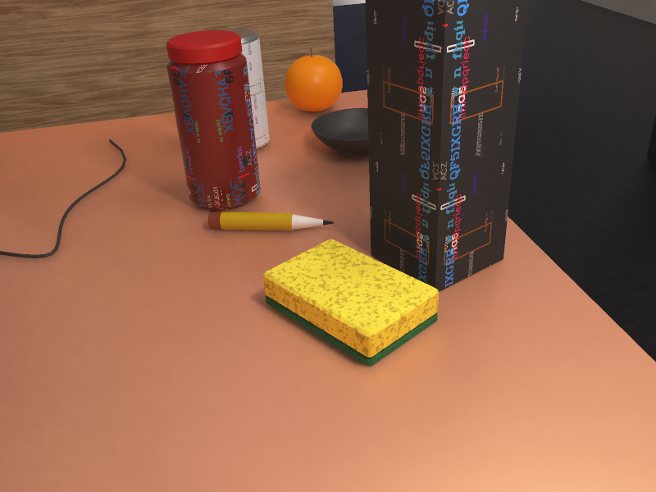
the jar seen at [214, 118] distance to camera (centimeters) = 55.8
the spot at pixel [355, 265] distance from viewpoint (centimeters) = 46.4
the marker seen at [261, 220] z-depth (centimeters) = 56.0
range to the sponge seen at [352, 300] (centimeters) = 42.7
